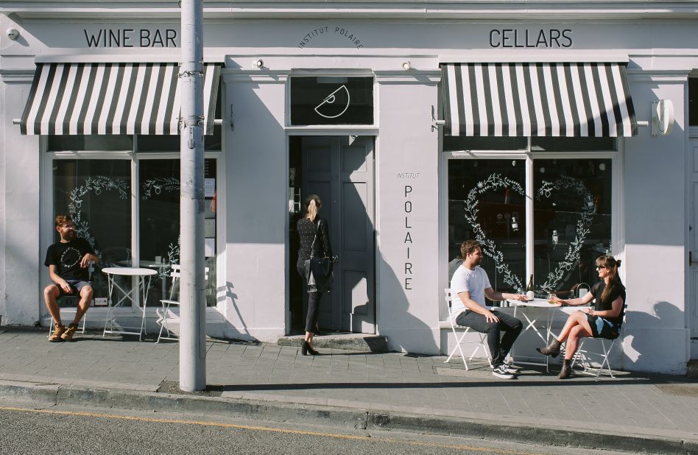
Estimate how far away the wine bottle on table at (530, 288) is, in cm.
993.0
